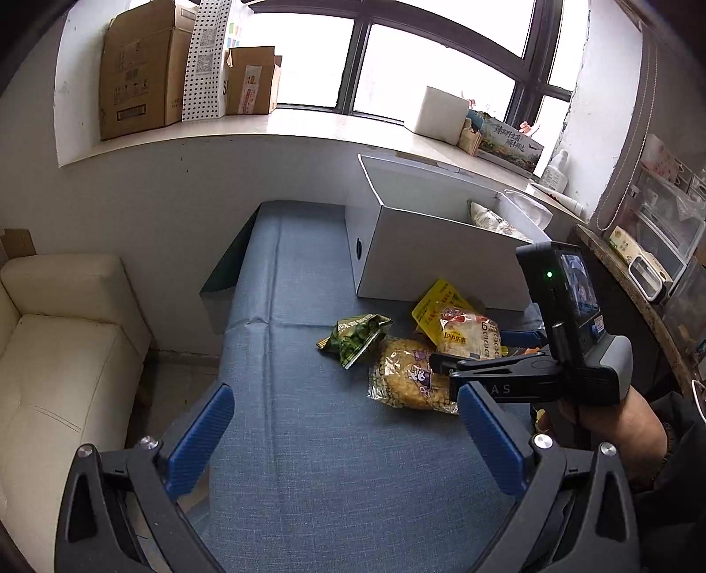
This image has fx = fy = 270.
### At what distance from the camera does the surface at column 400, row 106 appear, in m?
0.817 meters

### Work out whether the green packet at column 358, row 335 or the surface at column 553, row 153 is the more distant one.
the surface at column 553, row 153

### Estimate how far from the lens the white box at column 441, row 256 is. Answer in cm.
28.7 centimeters

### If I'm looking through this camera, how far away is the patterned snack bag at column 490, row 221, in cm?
40.2 centimeters

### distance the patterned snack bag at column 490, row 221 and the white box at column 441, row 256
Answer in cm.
20.2 centimeters

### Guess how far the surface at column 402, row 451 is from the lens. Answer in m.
0.202 meters

